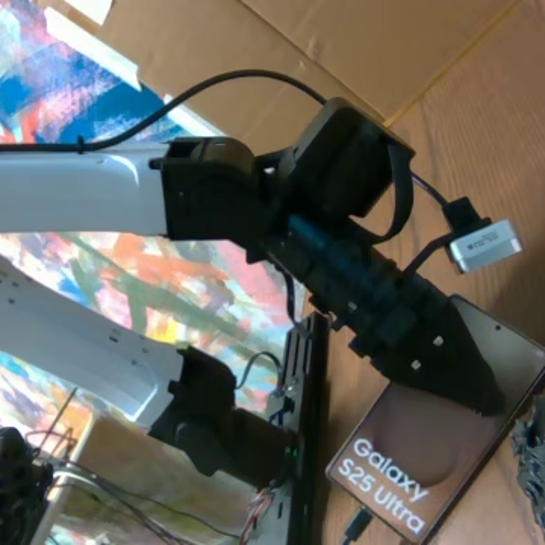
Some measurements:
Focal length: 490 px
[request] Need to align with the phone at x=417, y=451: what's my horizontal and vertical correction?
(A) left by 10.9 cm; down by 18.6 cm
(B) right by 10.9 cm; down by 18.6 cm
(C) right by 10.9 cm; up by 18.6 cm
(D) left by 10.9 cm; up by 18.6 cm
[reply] (B)
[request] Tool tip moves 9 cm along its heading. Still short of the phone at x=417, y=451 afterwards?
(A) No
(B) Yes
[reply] (B)
